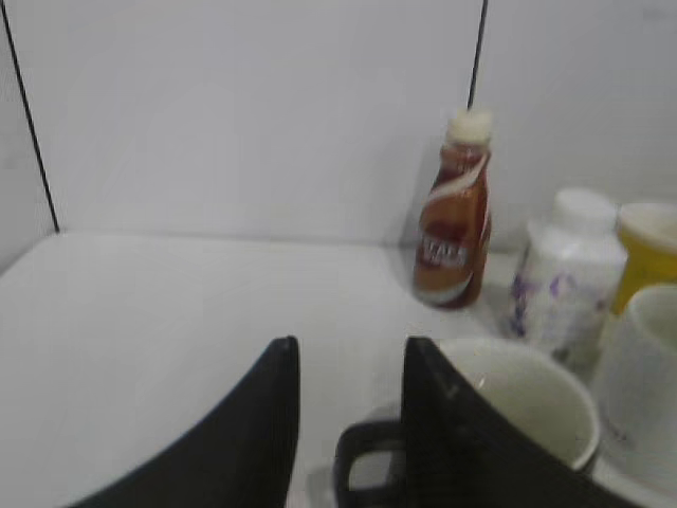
In this picture, how far from the camera is the spot at pixel (105,332)? 38.6 cm
depth of the spot at pixel (318,168) 48.1 cm
Tell me how far into the scene the spot at pixel (571,452) sits, measured from the camera. 21.5 cm
